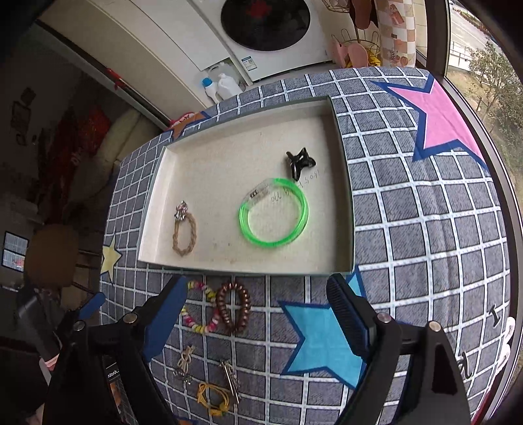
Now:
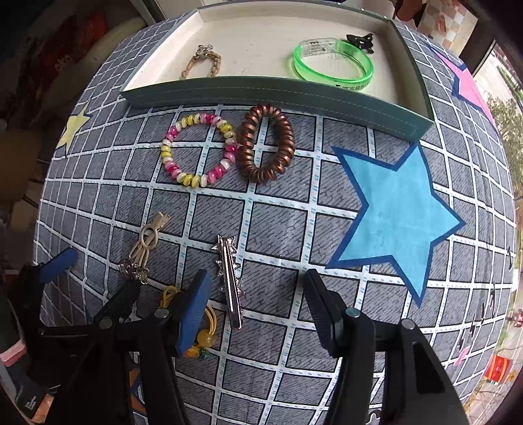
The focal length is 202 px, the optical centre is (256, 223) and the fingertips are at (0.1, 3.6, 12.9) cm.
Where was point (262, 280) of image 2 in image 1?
[247, 380]
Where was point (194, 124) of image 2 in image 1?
[193, 288]
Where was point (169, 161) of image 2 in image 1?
[185, 316]
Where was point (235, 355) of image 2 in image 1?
[242, 415]
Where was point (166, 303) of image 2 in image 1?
[201, 390]
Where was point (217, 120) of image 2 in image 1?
[205, 288]
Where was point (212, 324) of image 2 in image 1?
[226, 400]
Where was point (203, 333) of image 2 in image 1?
[222, 405]
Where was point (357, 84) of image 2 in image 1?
[292, 237]
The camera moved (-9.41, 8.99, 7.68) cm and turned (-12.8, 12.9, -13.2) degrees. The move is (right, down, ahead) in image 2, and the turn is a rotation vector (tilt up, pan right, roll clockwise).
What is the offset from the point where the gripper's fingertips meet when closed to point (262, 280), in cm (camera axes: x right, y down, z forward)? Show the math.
Match in image 1: (247, 380)
Lens distortion: too large to triangulate
Depth ≈ 12.9 cm
Right of the camera ≈ 0.4 cm
Down from the camera ≈ 3.8 cm
Offset = (right, down, depth) - fingertips = (0.4, 3.8, 12.9) - (0.1, 3.6, 12.9) = (0.3, 0.2, 0.0) cm
Is that point where the fingertips would close? yes
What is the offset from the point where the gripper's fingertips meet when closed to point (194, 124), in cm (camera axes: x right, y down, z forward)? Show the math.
Match in image 1: (193, 288)
Lens distortion: too large to triangulate
Depth ≈ 15.6 cm
Right of the camera ≈ -5.4 cm
Down from the camera ≈ -8.7 cm
Offset = (right, down, depth) - fingertips = (-5.4, -8.7, 15.6) - (0.1, 3.6, 12.9) = (-5.5, -12.3, 2.7) cm
Is that point where the fingertips would close? no
